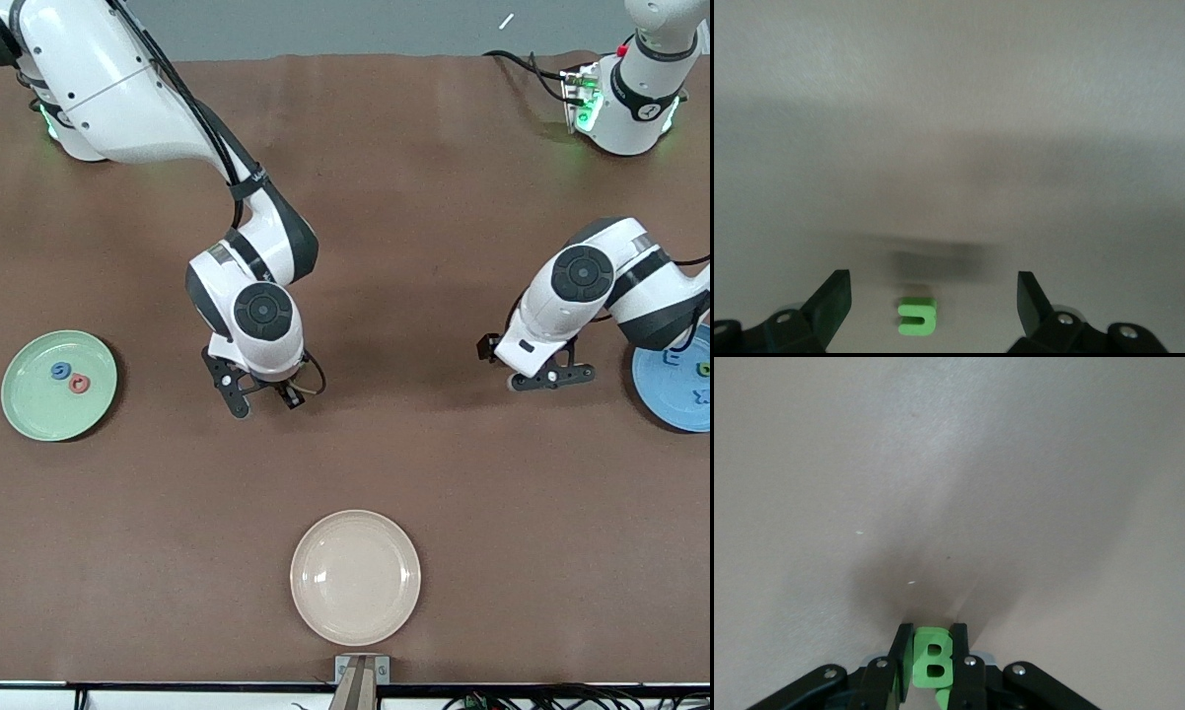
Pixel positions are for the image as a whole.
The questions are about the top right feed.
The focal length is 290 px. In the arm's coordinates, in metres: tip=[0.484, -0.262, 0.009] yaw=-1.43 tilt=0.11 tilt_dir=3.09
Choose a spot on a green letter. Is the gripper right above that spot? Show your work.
Green letter: pixel (916, 315)
Going straight down, the gripper lands at: (936, 272)
Gap right in the picture ≈ -0.013 m
Gap up in the picture ≈ -0.025 m
Picture right, in the arm's axes = (cos(yaw), sin(yaw)) = (cos(-1.43), sin(-1.43)) = (0.140, -0.990)
Picture up, in the arm's axes = (-sin(yaw), cos(yaw)) = (0.990, 0.140)
Move = gap right × picture right + gap up × picture up = -0.013 × (0.140, -0.990) + (-0.025) × (0.990, 0.140) = (-0.027, 0.009) m
Goal = tip + move = (0.484, -0.262) + (-0.027, 0.009) = (0.457, -0.253) m
Distance to move = √((-0.027)² + 0.009²) = 0.028 m
Lined up (within 0.02 m)? 0.028 ≥ 0.02, so no
